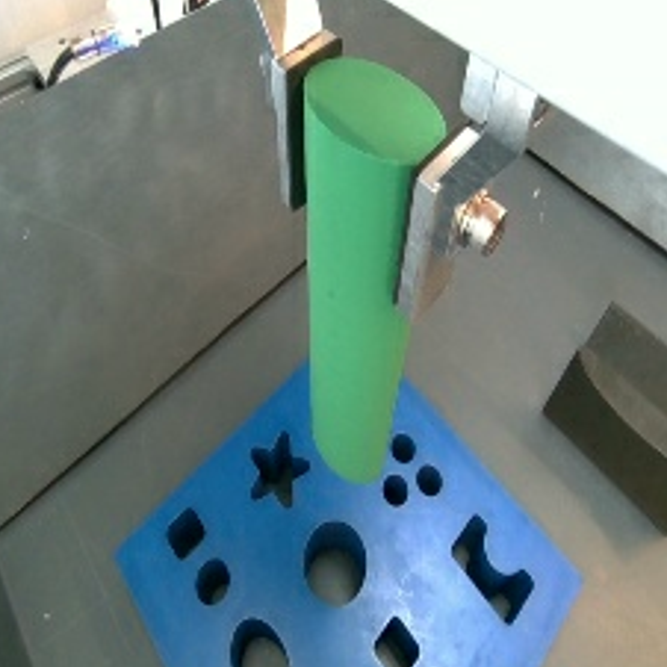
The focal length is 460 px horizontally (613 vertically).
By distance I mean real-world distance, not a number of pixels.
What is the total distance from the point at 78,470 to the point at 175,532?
12.1 cm

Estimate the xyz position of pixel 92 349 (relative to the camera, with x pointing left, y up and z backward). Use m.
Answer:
(0.203, -0.010, -0.387)

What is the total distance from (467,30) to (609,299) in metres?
0.483

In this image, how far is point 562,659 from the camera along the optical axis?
1.086 ft

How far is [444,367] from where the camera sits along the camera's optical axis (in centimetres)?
44.1

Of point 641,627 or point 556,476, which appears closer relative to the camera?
point 641,627

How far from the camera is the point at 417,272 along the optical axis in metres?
0.126

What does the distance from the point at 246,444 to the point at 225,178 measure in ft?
0.649

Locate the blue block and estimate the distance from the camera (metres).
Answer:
(523, 582), 0.317 metres

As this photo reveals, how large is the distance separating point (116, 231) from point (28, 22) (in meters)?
0.486

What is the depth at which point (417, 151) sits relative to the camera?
11.7 centimetres

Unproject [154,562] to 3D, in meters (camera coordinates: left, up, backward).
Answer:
(0.120, -0.115, -0.309)

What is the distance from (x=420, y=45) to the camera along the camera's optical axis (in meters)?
0.547

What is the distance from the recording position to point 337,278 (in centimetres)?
14.3

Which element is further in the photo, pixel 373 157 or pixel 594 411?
pixel 594 411

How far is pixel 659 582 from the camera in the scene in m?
0.356

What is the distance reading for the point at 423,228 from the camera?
117 millimetres

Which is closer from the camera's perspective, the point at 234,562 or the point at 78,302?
the point at 234,562
